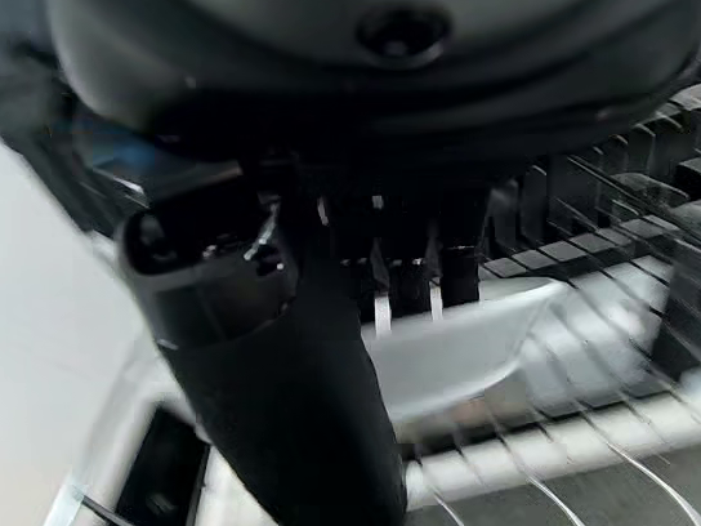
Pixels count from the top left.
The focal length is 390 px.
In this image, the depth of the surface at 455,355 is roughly 4.9 inches.
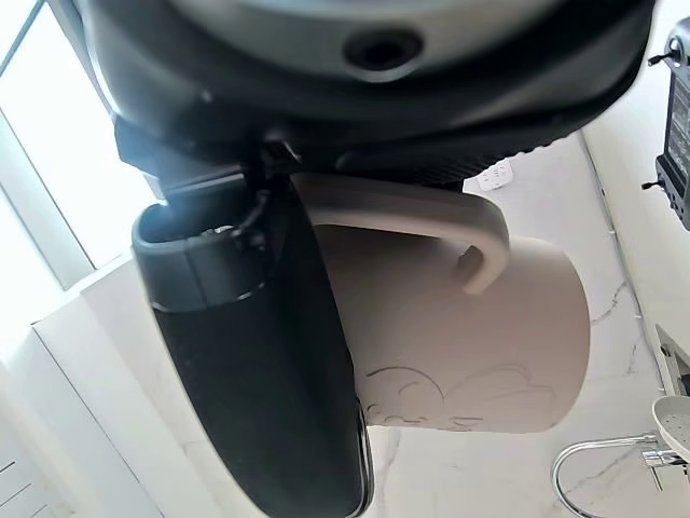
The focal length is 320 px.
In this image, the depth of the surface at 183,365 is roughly 2.4 inches.
